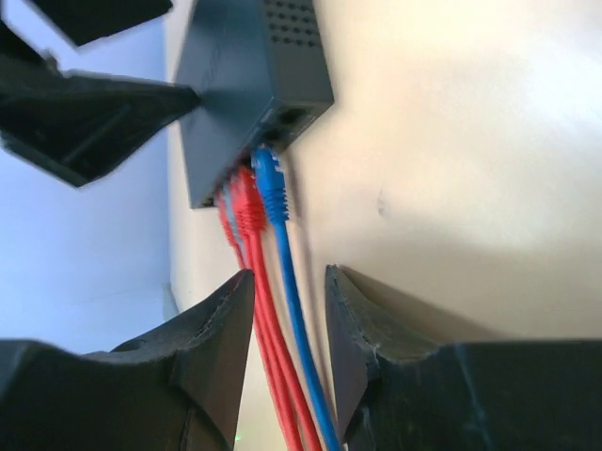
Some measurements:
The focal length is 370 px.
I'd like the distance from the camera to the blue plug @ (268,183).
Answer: 6.3 in
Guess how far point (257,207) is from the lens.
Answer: 7.4 in
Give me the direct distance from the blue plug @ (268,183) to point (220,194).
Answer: 2.8 in
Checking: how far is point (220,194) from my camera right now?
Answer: 8.8 in
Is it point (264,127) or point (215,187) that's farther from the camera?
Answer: point (215,187)
